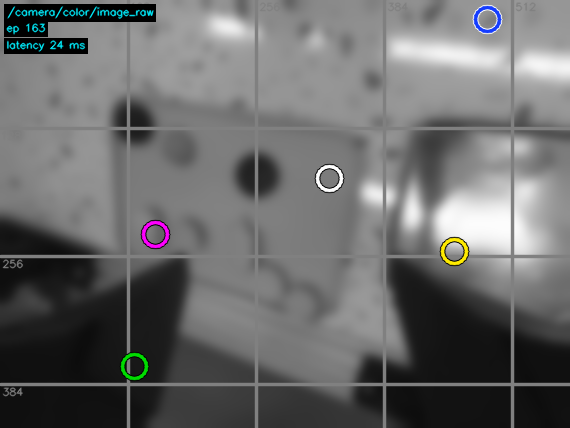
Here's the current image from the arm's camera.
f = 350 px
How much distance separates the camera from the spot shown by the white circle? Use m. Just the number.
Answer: 0.359
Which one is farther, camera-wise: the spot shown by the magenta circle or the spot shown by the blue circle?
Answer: spot shown by the magenta circle
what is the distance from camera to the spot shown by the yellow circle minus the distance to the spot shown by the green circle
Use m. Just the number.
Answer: 0.240
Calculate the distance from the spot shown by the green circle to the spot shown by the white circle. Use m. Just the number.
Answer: 0.286
